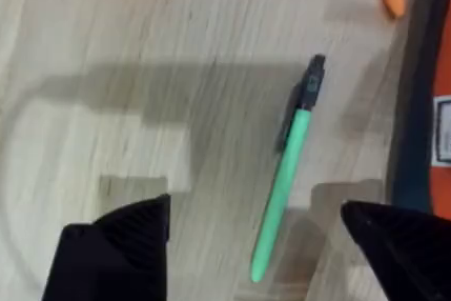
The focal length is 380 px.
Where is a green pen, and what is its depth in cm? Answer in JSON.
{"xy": [283, 183], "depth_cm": 24.2}
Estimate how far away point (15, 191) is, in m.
0.257
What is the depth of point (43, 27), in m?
0.244
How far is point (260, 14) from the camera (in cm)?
23.7
